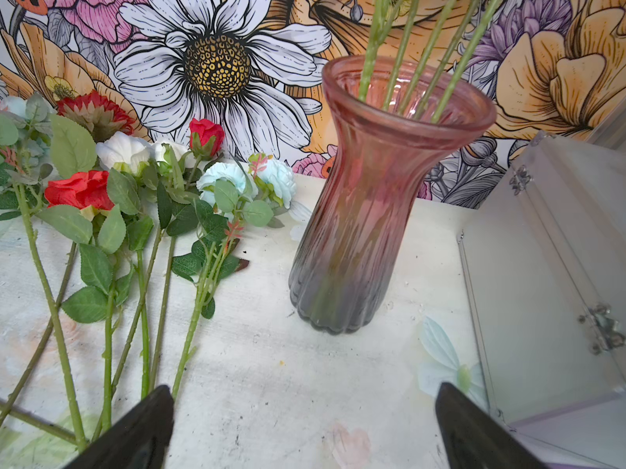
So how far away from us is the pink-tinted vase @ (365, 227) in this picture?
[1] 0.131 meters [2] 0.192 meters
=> 2
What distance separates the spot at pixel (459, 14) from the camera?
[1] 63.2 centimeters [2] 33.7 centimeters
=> 2
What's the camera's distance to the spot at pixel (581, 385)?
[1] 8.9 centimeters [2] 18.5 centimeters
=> 2
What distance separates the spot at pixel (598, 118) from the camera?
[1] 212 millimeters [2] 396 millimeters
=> 2
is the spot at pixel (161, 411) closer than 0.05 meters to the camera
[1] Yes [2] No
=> 2
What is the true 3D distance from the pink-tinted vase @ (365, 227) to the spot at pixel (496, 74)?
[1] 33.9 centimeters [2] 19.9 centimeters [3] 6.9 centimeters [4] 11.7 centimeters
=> 1
